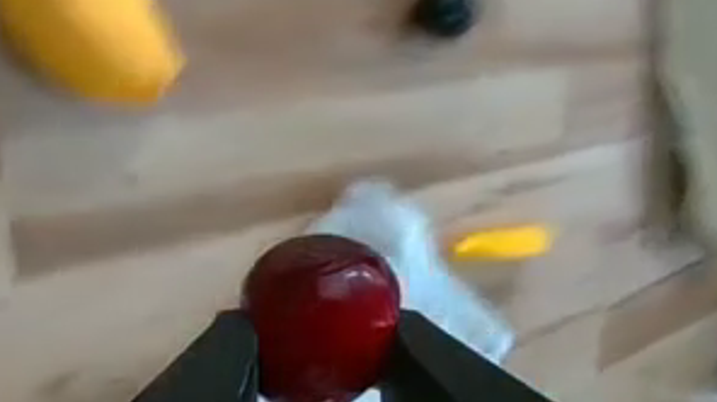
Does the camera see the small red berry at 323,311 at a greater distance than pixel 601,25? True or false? False.
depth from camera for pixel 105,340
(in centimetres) About 25 centimetres.
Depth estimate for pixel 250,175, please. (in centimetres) About 28 centimetres.
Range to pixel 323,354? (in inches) About 4 inches.
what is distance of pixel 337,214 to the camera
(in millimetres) About 289 millimetres.
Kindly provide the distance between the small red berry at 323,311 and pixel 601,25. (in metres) About 0.36 metres.
